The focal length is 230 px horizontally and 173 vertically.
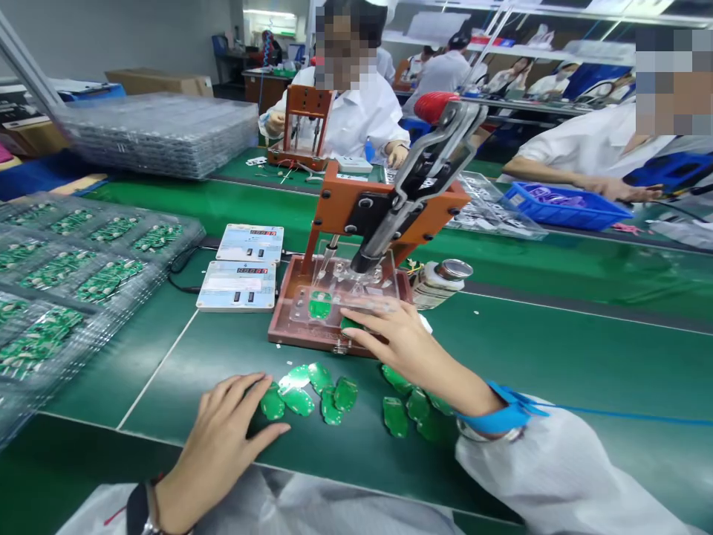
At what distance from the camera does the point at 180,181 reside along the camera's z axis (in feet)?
1.963

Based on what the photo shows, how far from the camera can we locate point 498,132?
15.244ft

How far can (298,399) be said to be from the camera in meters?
0.281

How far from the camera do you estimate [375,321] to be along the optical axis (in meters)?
0.268

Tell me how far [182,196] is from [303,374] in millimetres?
780

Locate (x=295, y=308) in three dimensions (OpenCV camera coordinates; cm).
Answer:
(-8.1, 7.3, 30.5)

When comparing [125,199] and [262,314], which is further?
[125,199]

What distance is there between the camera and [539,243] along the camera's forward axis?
80.8cm

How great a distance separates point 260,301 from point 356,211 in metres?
0.231

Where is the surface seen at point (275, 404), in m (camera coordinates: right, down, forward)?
(-0.097, 0.220, 0.267)

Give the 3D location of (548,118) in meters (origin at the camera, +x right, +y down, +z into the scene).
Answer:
(2.516, -2.708, 3.943)

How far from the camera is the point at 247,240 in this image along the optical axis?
41.3 centimetres

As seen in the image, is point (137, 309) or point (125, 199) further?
point (125, 199)

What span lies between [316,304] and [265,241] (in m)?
0.217

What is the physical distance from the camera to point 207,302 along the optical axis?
306 mm

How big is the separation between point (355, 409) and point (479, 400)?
5.60 inches

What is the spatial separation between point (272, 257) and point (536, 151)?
1.181 metres

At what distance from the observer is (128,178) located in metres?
0.592

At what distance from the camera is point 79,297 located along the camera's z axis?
252 mm

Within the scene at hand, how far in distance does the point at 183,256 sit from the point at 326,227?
31.7cm
